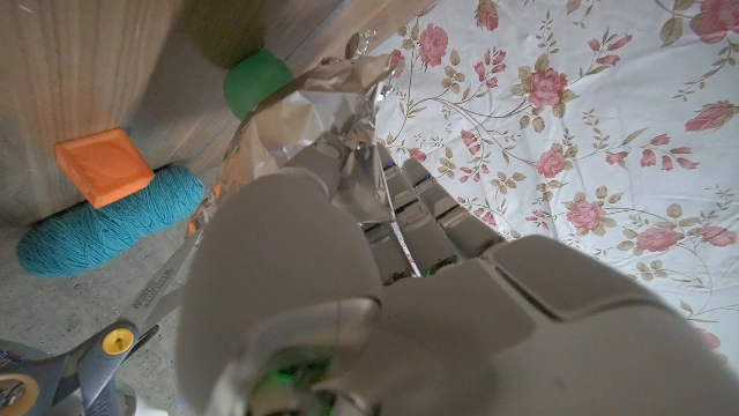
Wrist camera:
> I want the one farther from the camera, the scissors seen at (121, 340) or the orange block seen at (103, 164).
the orange block
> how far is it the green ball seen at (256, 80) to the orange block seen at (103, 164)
180 mm
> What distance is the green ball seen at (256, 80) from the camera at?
246 mm
